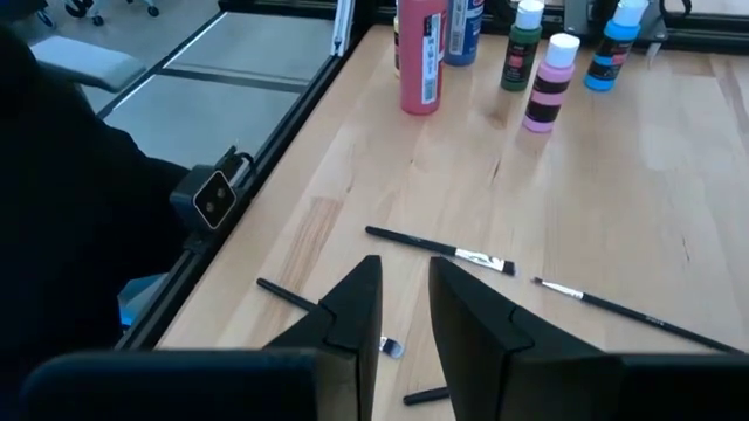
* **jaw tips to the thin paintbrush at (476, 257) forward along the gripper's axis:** 7.7 inches
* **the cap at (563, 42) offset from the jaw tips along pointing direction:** 11.6 inches
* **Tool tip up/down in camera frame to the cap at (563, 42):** up
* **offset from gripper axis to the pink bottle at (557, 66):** right 6.6 inches, then up 2.2 inches
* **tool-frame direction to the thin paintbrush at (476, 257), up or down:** down
